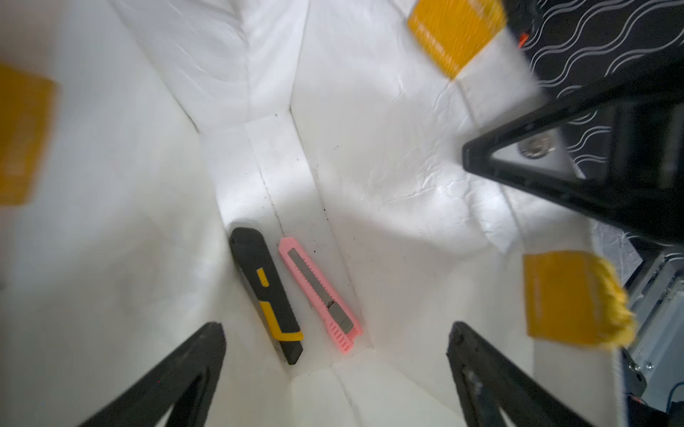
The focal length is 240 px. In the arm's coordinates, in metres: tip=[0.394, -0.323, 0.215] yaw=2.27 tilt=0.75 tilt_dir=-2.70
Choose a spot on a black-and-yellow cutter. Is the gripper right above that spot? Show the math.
Black-and-yellow cutter: at (266, 288)
Going straight down, the gripper lands at: (300, 293)
Offset right in the image ≈ -0.038 m
Offset up in the image ≈ 0.007 m
Image right, in the arm's axes = (cos(yaw), sin(yaw)) = (cos(2.27), sin(2.27)) = (-0.644, 0.765)
Image up, in the arm's axes = (-sin(yaw), cos(yaw)) = (-0.765, -0.644)
Move = offset right · image right + offset up · image up = -0.038 · (-0.644, 0.765) + 0.007 · (-0.765, -0.644) = (0.019, -0.034) m
Target = tip + move = (0.394, -0.323) + (0.019, -0.034) = (0.413, -0.357) m
Length of the move = √(0.019² + (-0.034)²) = 0.039 m
Lined up (within 0.02 m)? 0.039 ≥ 0.02, so no
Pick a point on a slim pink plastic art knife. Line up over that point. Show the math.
Slim pink plastic art knife: at (320, 295)
Going straight down, the gripper lands at: (300, 293)
Offset right in the image ≈ 0.023 m
Offset up in the image ≈ -0.002 m
Image right, in the arm's axes = (cos(yaw), sin(yaw)) = (cos(2.27), sin(2.27)) = (-0.644, 0.765)
Image up, in the arm's axes = (-sin(yaw), cos(yaw)) = (-0.765, -0.644)
Move = offset right · image right + offset up · image up = 0.023 · (-0.644, 0.765) + (-0.002) · (-0.765, -0.644) = (-0.013, 0.019) m
Target = tip + move = (0.394, -0.323) + (-0.013, 0.019) = (0.381, -0.304) m
Length of the move = √((-0.013)² + 0.019²) = 0.023 m
Lined up already (within 0.02 m)? 0.023 ≥ 0.02, so no
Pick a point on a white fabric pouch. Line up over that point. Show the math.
White fabric pouch: at (369, 110)
Going straight down, the gripper lands at: (300, 293)
Offset right in the image ≈ 0.040 m
Offset up in the image ≈ 0.141 m
Image right, in the arm's axes = (cos(yaw), sin(yaw)) = (cos(2.27), sin(2.27)) = (-0.644, 0.765)
Image up, in the arm's axes = (-sin(yaw), cos(yaw)) = (-0.765, -0.644)
Move = offset right · image right + offset up · image up = 0.040 · (-0.644, 0.765) + 0.141 · (-0.765, -0.644) = (-0.134, -0.060) m
Target = tip + move = (0.394, -0.323) + (-0.134, -0.060) = (0.260, -0.383) m
Length of the move = √((-0.134)² + (-0.060)²) = 0.147 m
Lined up already (within 0.02 m)? 0.147 ≥ 0.02, so no
